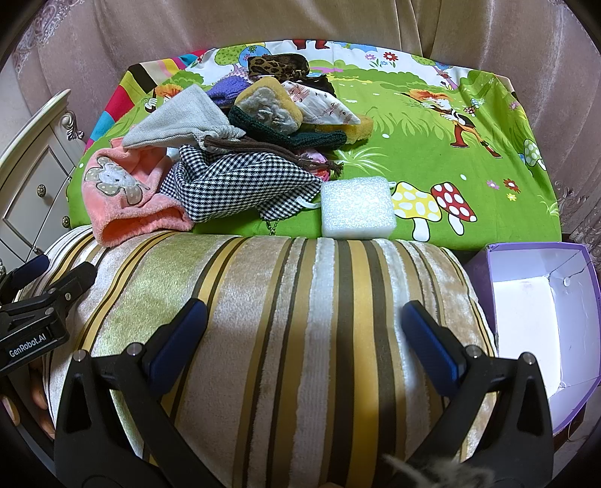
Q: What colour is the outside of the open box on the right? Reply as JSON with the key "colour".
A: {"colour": "purple"}
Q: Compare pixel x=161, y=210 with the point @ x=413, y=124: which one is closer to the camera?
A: pixel x=161, y=210
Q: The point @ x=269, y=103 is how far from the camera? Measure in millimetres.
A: 193
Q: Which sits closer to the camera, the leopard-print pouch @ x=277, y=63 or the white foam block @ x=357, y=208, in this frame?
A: white foam block
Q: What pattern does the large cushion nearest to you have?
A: It has stripes running up and down it.
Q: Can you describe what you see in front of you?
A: A heap of assorted cloth items and a pale block rest on a brightly printed cloth, behind a large cushion. An open box stands to the right and a cabinet is on the left, with curtains in the background. Your gripper's jaws reach in from the bottom of the view.
